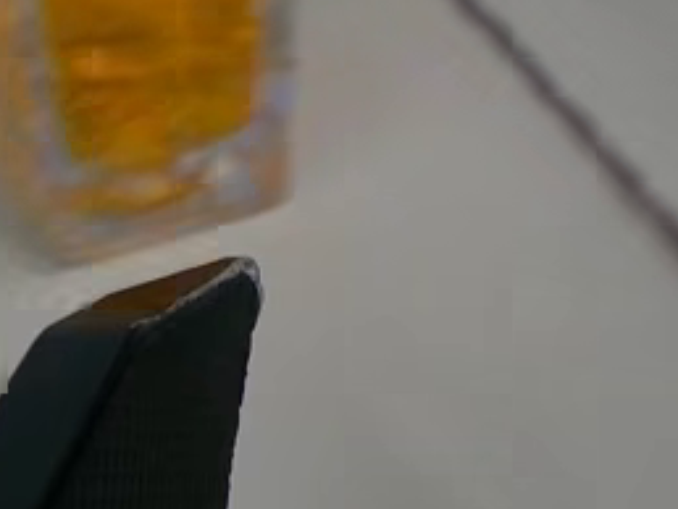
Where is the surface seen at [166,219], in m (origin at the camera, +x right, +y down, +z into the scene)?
(-0.035, -0.008, 0.224)

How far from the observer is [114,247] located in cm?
22.5

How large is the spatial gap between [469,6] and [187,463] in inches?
9.42

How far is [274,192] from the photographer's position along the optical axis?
236mm

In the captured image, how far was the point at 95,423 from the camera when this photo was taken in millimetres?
71

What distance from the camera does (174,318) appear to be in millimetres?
85

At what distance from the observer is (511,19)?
297 mm

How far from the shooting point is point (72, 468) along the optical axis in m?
0.07

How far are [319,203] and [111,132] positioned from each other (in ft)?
0.18

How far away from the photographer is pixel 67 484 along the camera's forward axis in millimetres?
67

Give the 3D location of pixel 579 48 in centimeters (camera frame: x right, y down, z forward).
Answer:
(6.9, -6.0, 28.9)

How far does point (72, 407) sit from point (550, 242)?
17.3cm

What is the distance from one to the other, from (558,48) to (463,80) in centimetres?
3.4

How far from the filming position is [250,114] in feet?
0.71

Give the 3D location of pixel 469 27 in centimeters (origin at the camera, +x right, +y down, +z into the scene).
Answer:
(3.7, -6.6, 29.4)

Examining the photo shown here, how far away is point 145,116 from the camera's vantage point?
203 millimetres

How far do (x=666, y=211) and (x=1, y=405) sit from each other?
0.20 metres
